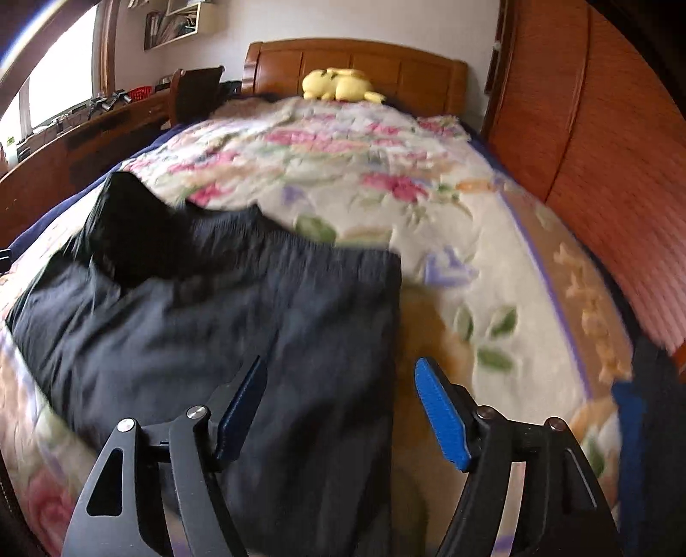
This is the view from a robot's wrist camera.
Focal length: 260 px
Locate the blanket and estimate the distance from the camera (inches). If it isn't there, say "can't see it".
(429, 206), 18.4 inches

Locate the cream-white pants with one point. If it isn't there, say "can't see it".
can't see it

